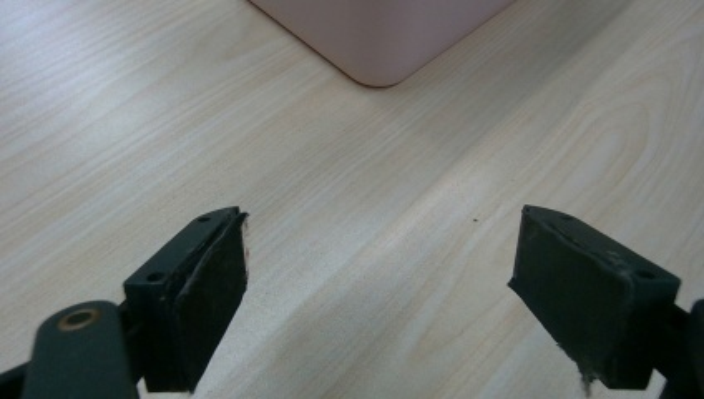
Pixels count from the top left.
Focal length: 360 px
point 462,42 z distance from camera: 8 inches.
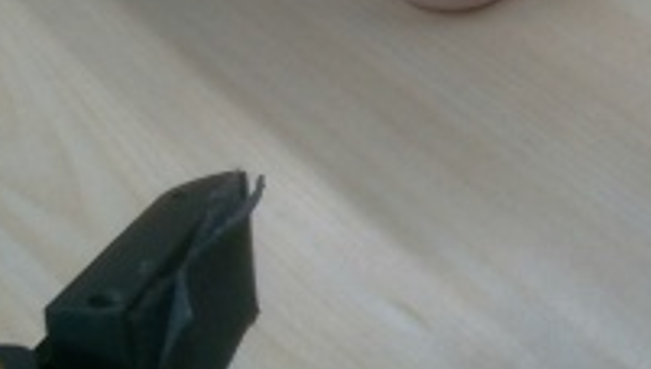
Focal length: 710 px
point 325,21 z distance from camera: 7 inches.
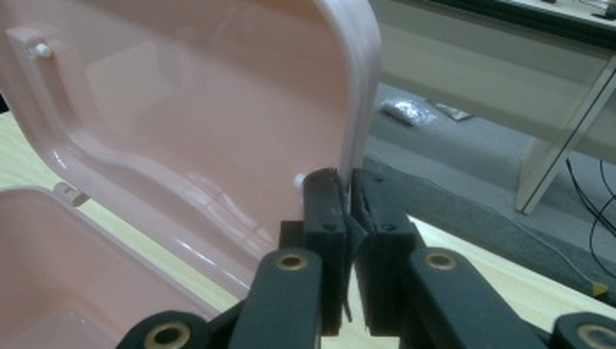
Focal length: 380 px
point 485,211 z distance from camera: 59 inches.
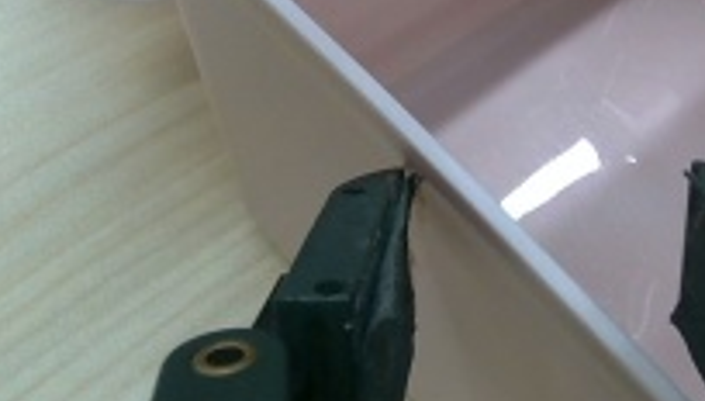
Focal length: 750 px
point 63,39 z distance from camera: 11 inches.
